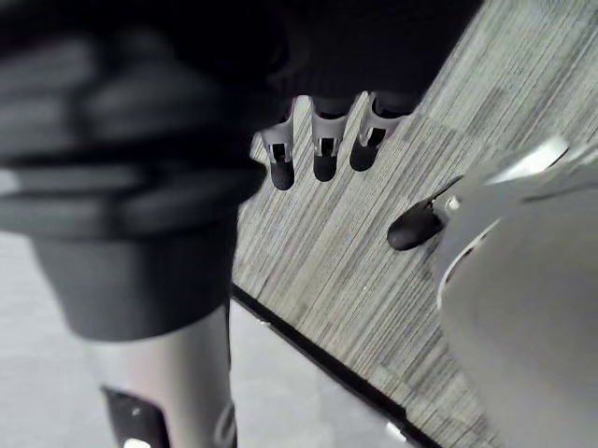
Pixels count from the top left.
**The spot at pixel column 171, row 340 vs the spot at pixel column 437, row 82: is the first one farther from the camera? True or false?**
False

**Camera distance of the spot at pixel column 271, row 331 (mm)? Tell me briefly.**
About 679 mm.

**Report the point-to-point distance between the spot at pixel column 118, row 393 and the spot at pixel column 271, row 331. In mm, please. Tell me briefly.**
roughly 647 mm

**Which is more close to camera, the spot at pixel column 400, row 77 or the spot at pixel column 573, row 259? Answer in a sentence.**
The spot at pixel column 400, row 77 is nearer the lens.

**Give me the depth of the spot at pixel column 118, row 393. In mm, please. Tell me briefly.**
Roughly 63 mm from the viewpoint.

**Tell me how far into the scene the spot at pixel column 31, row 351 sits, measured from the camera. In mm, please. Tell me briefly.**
Maybe 406 mm.

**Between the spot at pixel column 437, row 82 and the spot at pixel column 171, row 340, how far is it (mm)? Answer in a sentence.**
It's about 623 mm.

